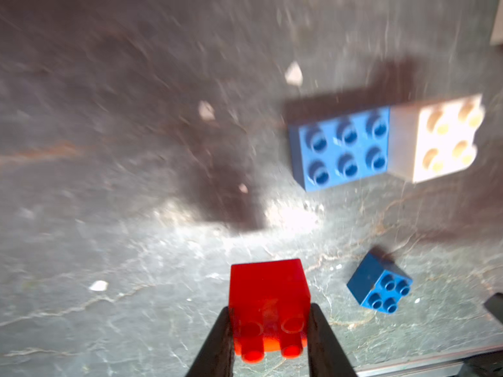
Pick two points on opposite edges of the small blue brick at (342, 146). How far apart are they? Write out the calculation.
Real size ≈ 3.1 cm
Endpoints: (336, 117), (349, 181)
Apparent size = √((349 − 336)² + (181 − 117)²) = 65 px
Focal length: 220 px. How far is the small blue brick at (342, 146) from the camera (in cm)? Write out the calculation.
Distance = focal length × real size / apparent size = 220 × 3.1 / 65 = 10.5 cm
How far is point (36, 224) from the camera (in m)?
0.111
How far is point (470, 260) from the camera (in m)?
0.201
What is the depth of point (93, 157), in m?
0.106
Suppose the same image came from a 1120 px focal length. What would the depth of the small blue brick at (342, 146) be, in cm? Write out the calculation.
Distance = focal length × real size / apparent size = 1120 × 3.1 / 65 = 53.4 cm
